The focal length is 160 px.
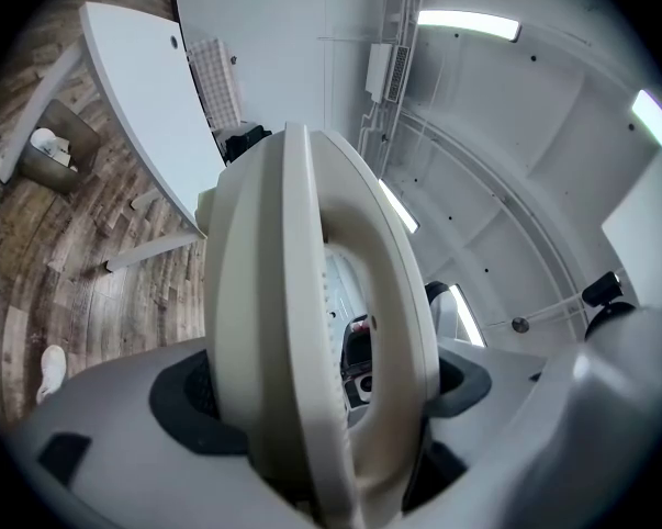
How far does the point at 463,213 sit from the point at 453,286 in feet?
4.035

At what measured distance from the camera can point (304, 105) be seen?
2.107m

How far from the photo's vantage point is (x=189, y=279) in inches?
49.01

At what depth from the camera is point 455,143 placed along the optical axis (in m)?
1.442

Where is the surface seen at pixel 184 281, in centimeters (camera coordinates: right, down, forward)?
(-127.9, 16.8, 118.0)

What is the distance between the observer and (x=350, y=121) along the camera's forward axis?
2589 mm

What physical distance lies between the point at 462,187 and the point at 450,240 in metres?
0.902

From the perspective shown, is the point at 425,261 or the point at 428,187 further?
the point at 425,261

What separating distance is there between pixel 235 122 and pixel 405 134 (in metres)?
2.873

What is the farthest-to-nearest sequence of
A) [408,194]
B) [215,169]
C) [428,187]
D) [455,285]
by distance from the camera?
[408,194], [428,187], [455,285], [215,169]

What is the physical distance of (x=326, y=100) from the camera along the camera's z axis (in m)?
2.118

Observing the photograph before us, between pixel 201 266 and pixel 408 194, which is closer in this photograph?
pixel 201 266

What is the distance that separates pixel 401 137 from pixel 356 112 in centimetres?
101.4

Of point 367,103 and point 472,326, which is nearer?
point 472,326

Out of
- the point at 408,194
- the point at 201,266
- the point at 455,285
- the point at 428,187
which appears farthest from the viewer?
the point at 408,194

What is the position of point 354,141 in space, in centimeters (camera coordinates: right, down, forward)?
(50.2, -264.9, 301.1)

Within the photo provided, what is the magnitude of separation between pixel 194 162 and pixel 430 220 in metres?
3.303

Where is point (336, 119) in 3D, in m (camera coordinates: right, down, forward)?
(0.108, -2.741, 2.481)

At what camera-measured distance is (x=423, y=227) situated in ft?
9.967

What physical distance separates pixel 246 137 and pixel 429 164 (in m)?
3.065

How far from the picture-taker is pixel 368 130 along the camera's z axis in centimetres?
234.1

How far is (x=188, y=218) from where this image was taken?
0.466 metres

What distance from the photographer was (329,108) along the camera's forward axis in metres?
2.261
